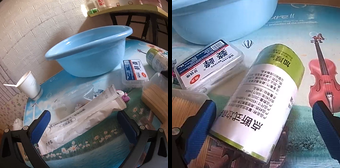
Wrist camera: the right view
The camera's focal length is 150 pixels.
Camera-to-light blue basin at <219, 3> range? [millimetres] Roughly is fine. 141
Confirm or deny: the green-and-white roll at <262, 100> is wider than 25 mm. yes
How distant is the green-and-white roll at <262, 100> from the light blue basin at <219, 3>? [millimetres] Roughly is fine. 111
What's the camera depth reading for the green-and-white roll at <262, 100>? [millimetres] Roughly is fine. 93
